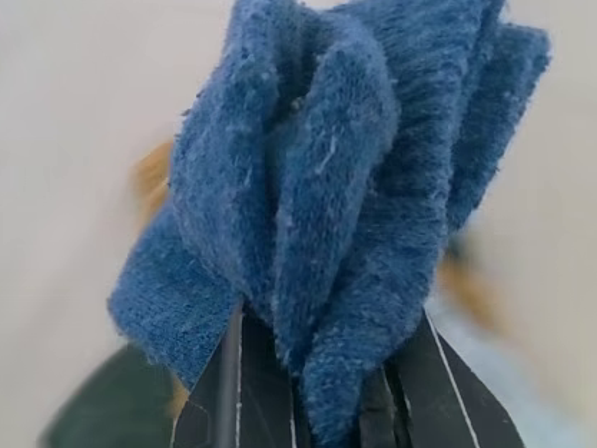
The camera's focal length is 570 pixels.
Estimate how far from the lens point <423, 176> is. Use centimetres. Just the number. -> 7.4
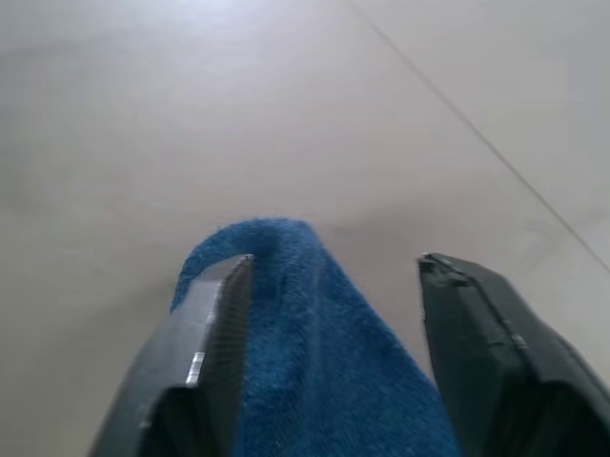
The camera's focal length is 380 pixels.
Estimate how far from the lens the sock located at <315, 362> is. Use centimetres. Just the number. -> 11.3
